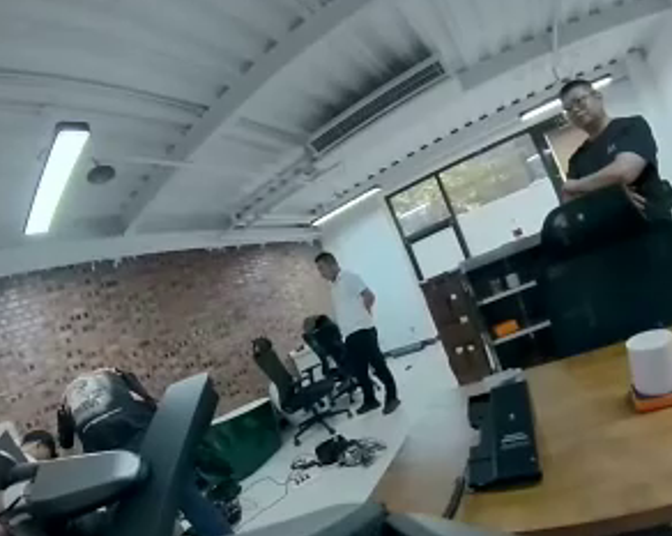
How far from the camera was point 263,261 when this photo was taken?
15.792 feet

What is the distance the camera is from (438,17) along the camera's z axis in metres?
2.29

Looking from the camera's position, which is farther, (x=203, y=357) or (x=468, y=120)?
(x=468, y=120)

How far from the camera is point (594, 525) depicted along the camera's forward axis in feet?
0.84

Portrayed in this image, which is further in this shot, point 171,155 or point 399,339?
point 399,339

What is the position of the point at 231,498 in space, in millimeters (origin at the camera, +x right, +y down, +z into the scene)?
(-863, 1737, 2296)

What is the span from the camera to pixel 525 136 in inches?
164.78

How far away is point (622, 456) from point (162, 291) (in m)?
3.85

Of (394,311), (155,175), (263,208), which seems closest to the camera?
(155,175)

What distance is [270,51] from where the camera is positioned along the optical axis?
7.076 ft

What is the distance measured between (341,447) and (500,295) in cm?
159.6

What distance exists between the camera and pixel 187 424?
0.664 ft

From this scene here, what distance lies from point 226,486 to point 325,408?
1510 millimetres

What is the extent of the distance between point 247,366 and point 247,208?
6.081 ft

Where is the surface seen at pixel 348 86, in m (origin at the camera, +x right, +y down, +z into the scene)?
(0.082, -1.553, 2.893)

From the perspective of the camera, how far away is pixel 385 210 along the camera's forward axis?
4.75 metres

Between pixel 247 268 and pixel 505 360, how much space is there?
3.33 metres

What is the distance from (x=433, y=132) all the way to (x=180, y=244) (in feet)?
10.90

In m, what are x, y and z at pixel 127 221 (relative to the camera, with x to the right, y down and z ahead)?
(-2.063, -0.505, 3.303)

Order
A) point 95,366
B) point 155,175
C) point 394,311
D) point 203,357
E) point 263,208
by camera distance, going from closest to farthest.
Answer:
point 95,366 < point 155,175 < point 203,357 < point 263,208 < point 394,311

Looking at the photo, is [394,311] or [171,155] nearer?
[171,155]

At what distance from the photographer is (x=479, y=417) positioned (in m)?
0.53

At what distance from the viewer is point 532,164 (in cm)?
418.0
